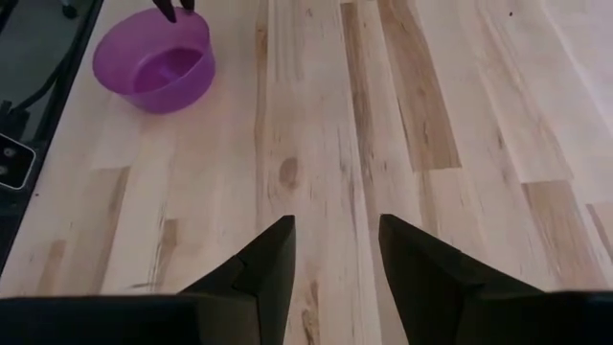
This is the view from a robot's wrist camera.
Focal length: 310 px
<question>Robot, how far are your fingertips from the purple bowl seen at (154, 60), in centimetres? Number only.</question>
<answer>35.3</answer>
